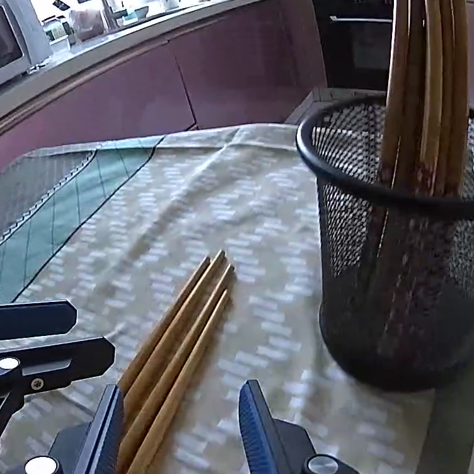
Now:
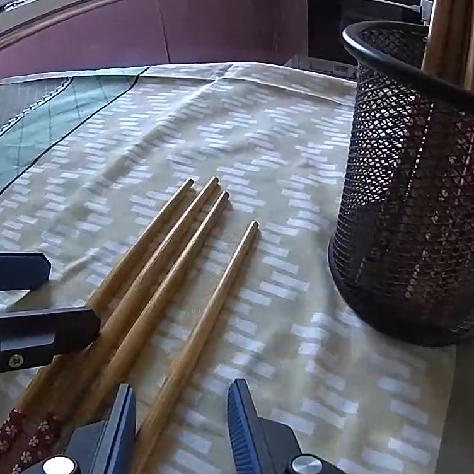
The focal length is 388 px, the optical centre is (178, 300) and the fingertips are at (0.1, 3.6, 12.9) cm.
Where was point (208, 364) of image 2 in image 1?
[212, 420]
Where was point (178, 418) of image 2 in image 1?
[187, 464]
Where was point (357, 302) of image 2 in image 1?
[341, 357]
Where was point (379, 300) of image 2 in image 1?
[359, 354]
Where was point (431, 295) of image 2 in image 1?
[401, 349]
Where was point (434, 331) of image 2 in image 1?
[412, 377]
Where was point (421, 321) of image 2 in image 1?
[400, 370]
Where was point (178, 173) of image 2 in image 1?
[190, 248]
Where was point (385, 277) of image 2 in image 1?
[361, 336]
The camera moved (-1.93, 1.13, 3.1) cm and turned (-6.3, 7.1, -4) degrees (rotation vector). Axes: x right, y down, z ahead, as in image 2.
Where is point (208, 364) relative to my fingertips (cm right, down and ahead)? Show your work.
Match in image 1: (212, 420)
Lens distortion: small
Corrected for the turn = (212, 420) rotated by (6.3, -7.1, 4) degrees = (157, 375)
Disparity in x = 157 - 208 = -51 px
Pixels from centre = 157 - 178 = -21 px
Depth = (focal length × move right - pixels from centre × move ahead) / disparity = (388 × (-1.93) - (-21) × 3.1) / (-51) = (-748.84 - (-65.1)) / (-51) = -683.74 / (-51) = 13.4 cm
Right of the camera = (x - centre x) × depth / focal length = (208 - 178) × 13.4 / 388 = 1.0 cm
Down from the camera = (y - centre y) × depth / focal length = (364 - 300) × 13.4 / 388 = 2.2 cm
Offset = (right, down, depth) - fingertips = (1.0, 2.2, 13.4) - (0.1, 3.6, 12.9) = (0.9, -1.4, 0.5) cm
Is that point where the fingertips would close? maybe
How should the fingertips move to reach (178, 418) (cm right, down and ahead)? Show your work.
Match in image 1: (187, 464)
Lens distortion: significant, but it mostly cancels in the depth
Corrected for the turn = (187, 464) rotated by (6.3, -7.1, 4) degrees = (130, 415)
Disparity in x = 130 - 178 = -48 px
Pixels from centre = 130 - 178 = -48 px
Depth = (focal length × move right - pixels from centre × move ahead) / disparity = (388 × (-1.93) - (-48) × 3.1) / (-48) = (-748.84 - (-148.8)) / (-48) = -600.04 / (-48) = 12.5 cm
Right of the camera ≈ 0.0 cm
Down from the camera ≈ 4.0 cm
Offset = (right, down, depth) - fingertips = (0.0, 4.0, 12.5) - (0.1, 3.6, 12.9) = (-0.1, 0.4, -0.4) cm
Is that point where the fingertips would close? yes
